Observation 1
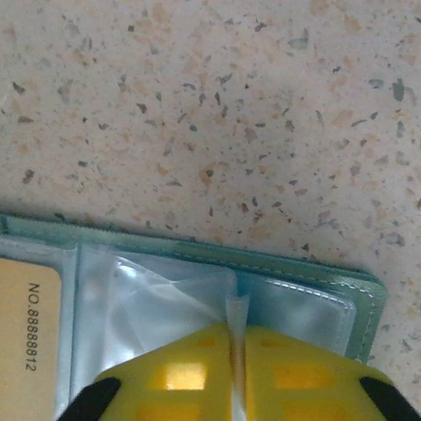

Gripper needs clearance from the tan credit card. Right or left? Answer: right
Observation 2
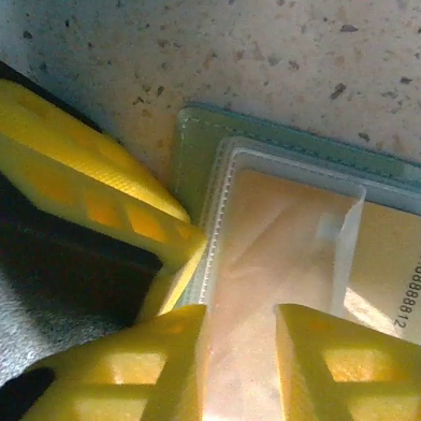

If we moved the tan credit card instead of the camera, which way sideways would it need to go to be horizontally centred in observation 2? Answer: left
